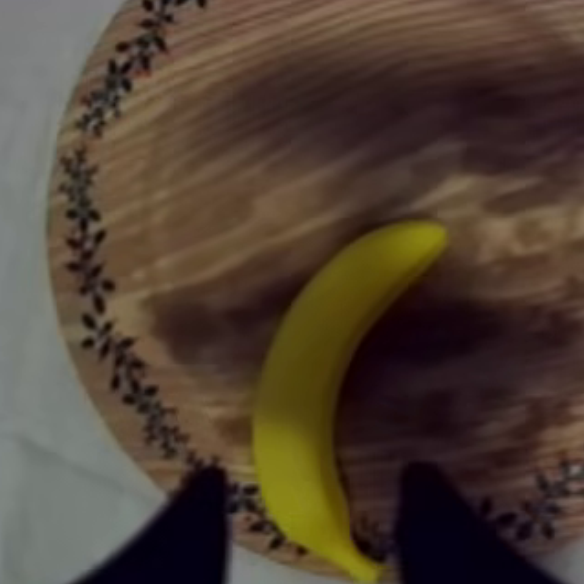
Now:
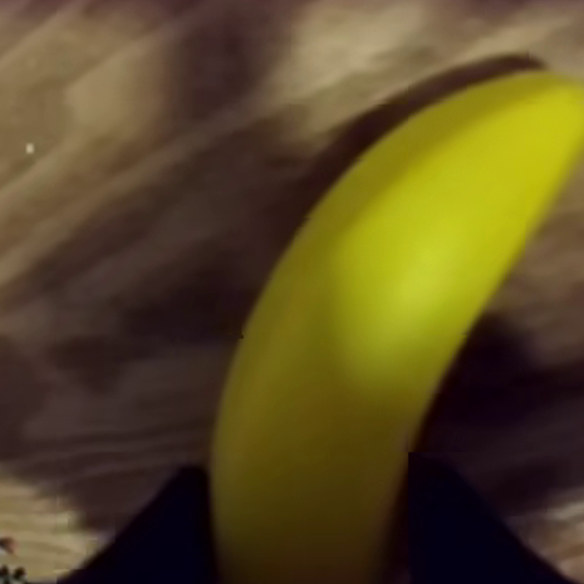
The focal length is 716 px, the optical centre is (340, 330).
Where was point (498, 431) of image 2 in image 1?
[423, 370]
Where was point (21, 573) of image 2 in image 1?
[175, 429]
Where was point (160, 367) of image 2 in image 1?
[275, 323]
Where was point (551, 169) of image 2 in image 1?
[438, 243]
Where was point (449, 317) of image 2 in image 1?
[390, 291]
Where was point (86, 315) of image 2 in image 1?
[246, 296]
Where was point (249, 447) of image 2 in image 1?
[311, 333]
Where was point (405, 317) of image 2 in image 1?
[373, 288]
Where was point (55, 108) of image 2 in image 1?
[248, 205]
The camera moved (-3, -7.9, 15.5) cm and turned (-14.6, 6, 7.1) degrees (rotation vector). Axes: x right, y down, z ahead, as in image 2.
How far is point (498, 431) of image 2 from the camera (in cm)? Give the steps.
Match in image 1: (423, 370)
Lens distortion: small
Without the rotation = (423, 370) rotated by (14.6, -6, -7.1) degrees = (341, 180)
Parallax in y = 180 - 431 = -251 px
Pixels from centre = 180 - 330 = -150 px
Depth = (focal length · move down - pixels from centre · move ahead) / parallax = (716 · (-7.9) - (-150) · 15.5) / (-251) = (-5656.4 - (-2325)) / (-251) = -3331.4 / (-251) = 13.3 cm
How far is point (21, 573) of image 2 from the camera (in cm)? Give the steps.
Match in image 1: (175, 429)
Lens distortion: too large to triangulate
Estimated depth ≈ 14.7 cm
